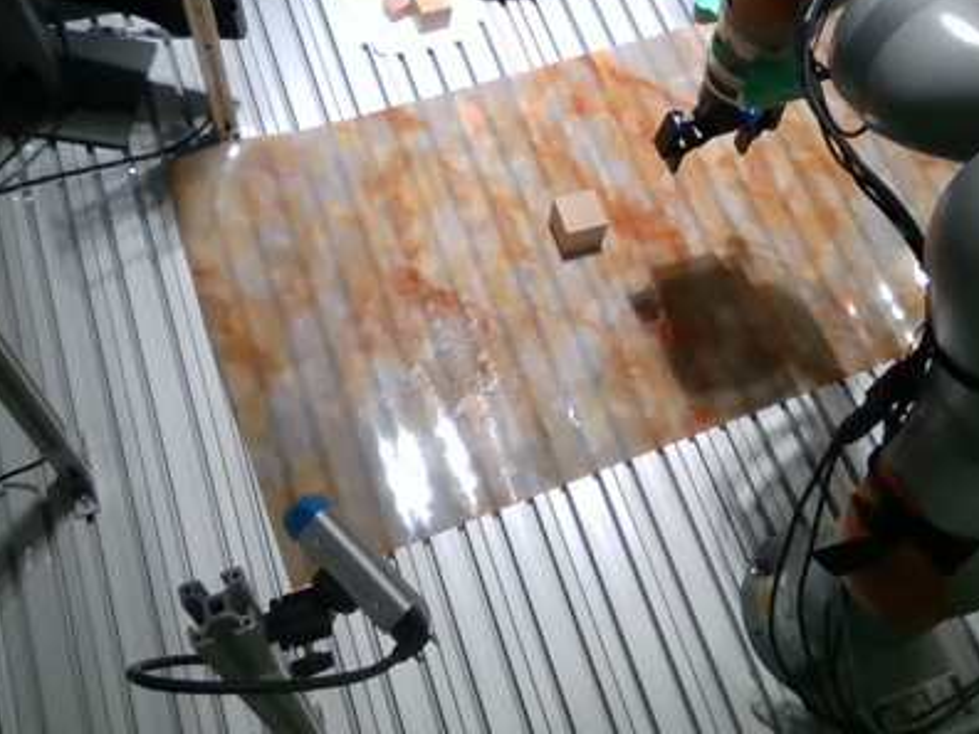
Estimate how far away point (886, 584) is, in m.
0.946
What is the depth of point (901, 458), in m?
0.929
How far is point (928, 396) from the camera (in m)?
0.897
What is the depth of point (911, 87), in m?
0.832
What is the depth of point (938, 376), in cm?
87.2
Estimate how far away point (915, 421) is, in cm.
91.7
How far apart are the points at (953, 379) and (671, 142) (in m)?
0.496
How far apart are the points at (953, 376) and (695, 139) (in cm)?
50.3
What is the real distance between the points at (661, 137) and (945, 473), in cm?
53.2
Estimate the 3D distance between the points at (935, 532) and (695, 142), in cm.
52.9
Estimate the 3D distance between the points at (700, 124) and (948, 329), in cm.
51.3
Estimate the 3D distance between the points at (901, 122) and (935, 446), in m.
0.258
